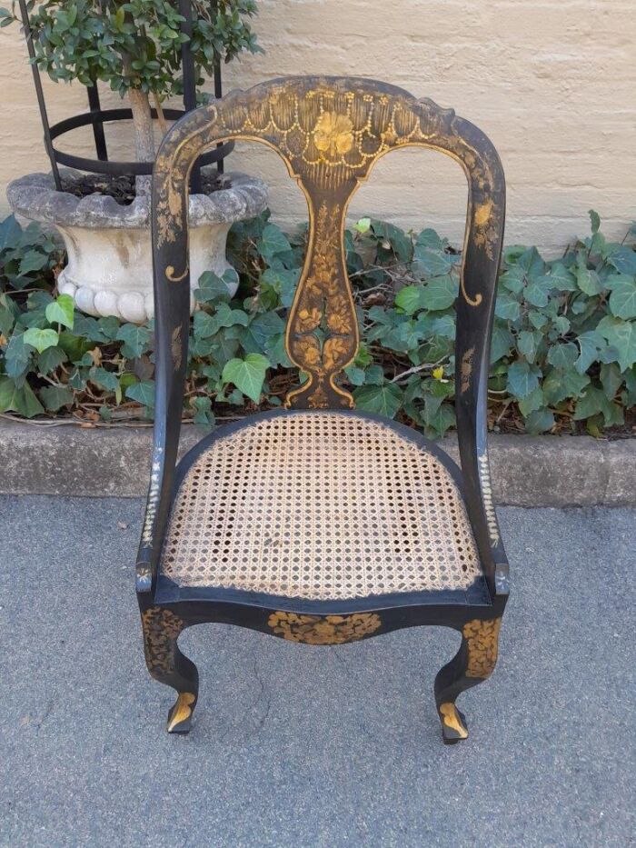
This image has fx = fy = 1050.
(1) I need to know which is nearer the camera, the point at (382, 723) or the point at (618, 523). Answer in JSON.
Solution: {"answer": "point at (382, 723)"}
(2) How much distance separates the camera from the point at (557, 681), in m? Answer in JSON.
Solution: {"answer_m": 1.55}
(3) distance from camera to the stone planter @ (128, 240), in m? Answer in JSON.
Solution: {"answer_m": 1.73}
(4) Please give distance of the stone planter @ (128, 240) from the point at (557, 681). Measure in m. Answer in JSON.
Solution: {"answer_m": 0.97}
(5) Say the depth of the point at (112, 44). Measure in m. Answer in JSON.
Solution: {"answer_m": 1.56}
